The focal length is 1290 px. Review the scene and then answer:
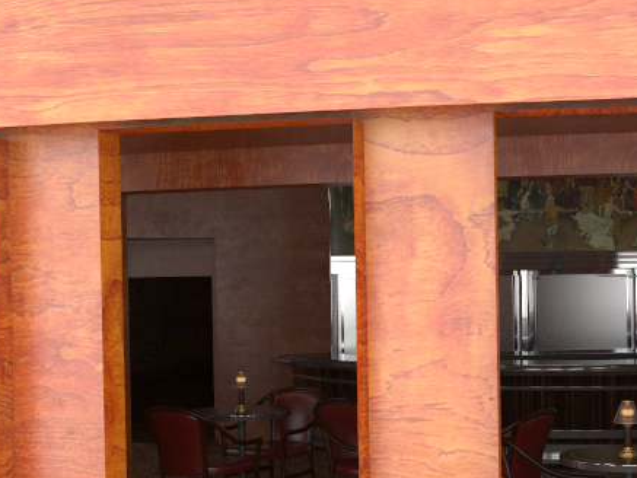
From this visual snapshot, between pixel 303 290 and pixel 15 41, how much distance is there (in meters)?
11.4

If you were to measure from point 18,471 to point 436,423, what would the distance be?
1466 millimetres

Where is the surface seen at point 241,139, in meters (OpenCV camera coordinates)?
(-0.38, -0.49, 6.38)

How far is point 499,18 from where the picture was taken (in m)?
3.81

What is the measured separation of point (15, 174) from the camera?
444 cm

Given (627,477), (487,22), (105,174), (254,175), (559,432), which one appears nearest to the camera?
(487,22)

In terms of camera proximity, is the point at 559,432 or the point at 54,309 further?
the point at 559,432

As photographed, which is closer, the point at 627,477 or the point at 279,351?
the point at 627,477

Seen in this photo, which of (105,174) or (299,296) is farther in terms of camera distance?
(299,296)

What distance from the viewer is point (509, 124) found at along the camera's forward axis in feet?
19.5

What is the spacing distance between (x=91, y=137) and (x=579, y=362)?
952 centimetres

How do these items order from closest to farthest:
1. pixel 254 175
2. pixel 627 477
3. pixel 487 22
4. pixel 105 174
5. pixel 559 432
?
1. pixel 487 22
2. pixel 105 174
3. pixel 627 477
4. pixel 254 175
5. pixel 559 432

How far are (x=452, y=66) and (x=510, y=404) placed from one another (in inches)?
378

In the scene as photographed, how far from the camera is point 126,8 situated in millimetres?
4089

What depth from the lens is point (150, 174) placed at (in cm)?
704

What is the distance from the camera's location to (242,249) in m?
15.4

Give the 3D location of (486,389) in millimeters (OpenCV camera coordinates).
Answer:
(523, 470, 4001)

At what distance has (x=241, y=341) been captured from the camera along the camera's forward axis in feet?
50.5

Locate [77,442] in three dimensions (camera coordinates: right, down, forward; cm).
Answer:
(-81, 69, 435)

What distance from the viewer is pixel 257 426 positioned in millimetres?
15376

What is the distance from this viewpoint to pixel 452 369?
4024 mm

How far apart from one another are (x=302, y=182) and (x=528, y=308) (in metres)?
9.47

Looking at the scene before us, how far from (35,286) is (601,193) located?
12.2m
